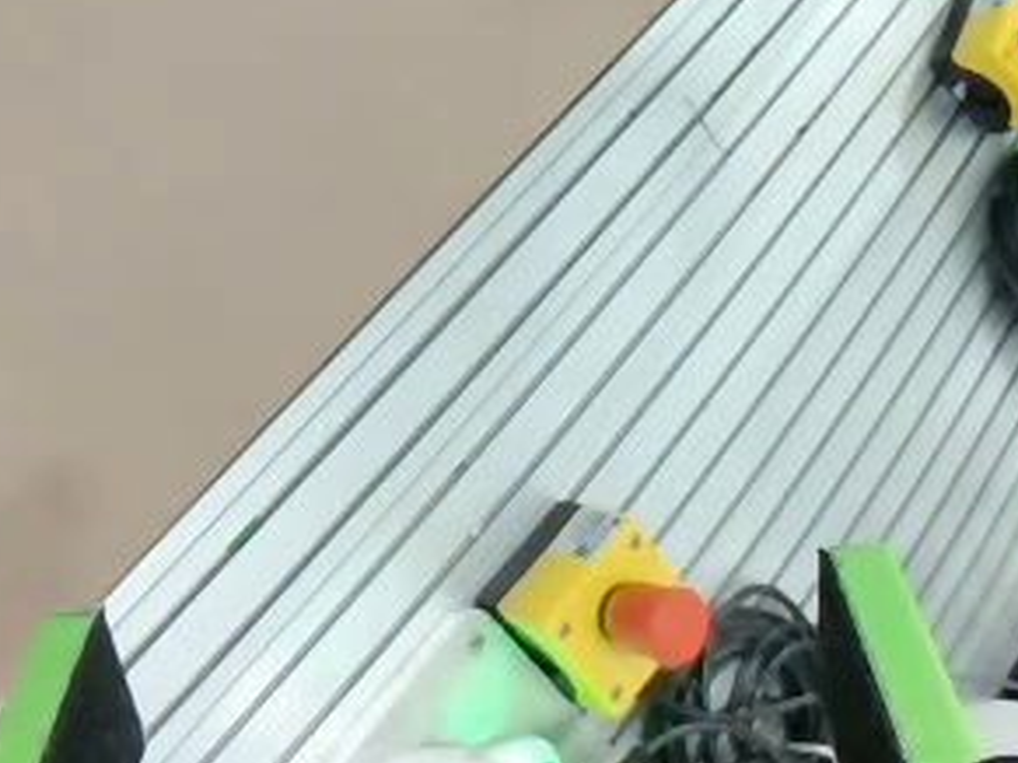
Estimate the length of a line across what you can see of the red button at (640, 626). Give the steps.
Physical size ≈ 4.9 cm
Endpoints: (603, 626), (708, 626)
Size in pixels = 708 - 603 = 105 px
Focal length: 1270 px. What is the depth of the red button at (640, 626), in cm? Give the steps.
Depth = focal length * physical size / size in pixels = 1270 * 4.9 / 105 = 59.3 cm
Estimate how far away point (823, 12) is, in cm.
77.0
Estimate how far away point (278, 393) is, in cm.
42.1
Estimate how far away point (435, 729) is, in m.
0.598
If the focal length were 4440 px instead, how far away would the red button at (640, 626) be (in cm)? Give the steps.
Depth = focal length * physical size / size in pixels = 4440 * 4.9 / 105 = 207.2 cm
